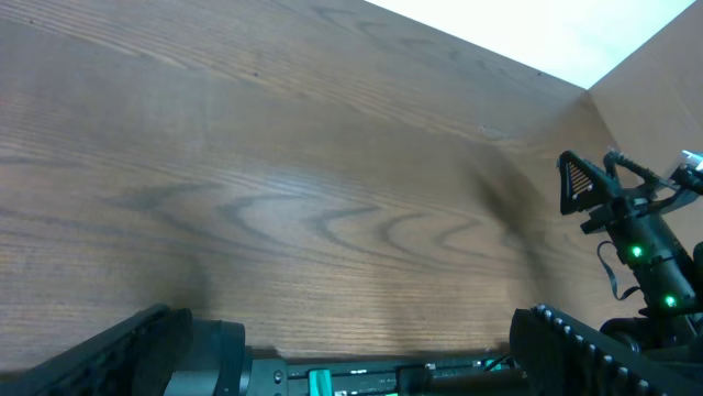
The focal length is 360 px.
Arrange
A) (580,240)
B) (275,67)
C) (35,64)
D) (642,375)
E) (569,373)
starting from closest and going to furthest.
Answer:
(642,375) → (569,373) → (35,64) → (275,67) → (580,240)

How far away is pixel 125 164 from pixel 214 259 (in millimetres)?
148

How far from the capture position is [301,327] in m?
0.396

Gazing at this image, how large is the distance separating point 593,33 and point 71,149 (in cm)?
114.3

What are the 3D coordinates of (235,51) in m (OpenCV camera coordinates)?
(-0.184, -0.229, 0.553)

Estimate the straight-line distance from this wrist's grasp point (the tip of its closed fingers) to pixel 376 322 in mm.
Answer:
361

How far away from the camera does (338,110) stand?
587 millimetres

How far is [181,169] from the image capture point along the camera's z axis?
424 mm

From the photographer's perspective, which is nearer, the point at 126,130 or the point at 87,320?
the point at 87,320

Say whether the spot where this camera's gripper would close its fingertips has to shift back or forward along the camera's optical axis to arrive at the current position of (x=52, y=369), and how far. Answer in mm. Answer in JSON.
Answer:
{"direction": "back", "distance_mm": 34}

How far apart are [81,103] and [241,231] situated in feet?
0.776

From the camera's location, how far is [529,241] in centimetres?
63.1

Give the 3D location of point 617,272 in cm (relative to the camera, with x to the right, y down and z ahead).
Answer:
(52.1, 14.5, 69.8)

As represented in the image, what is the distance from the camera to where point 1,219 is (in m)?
0.327

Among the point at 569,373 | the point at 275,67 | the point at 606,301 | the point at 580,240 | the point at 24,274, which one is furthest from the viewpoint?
the point at 580,240

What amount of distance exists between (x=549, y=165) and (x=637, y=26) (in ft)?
1.664

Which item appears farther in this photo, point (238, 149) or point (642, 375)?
point (238, 149)

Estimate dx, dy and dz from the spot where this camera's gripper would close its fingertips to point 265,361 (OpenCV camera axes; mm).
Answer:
(-83, 120, 242)

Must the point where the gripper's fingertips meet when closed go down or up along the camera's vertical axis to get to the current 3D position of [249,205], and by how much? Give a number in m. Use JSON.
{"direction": "up", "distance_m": 0.026}

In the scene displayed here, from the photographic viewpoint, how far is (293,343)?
1.260 ft

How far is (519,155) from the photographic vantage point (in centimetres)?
75.1

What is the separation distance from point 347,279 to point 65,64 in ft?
1.408

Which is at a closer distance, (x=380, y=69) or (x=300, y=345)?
(x=300, y=345)

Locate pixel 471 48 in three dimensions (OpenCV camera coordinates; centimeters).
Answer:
(29.6, -37.7, 89.5)

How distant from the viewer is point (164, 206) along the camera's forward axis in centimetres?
39.5

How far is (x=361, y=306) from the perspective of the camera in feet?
1.437

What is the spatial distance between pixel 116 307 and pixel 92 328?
2.4 cm
